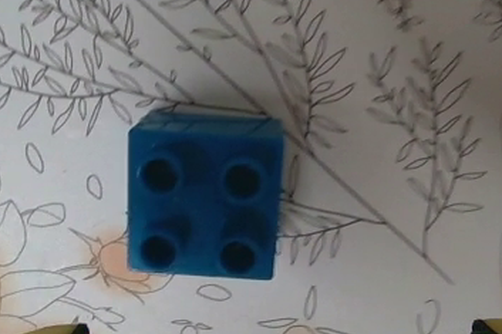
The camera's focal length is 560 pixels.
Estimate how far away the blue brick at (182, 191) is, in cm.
11.4
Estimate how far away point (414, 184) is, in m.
0.13
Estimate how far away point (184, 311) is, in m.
0.14
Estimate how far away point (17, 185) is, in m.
0.13
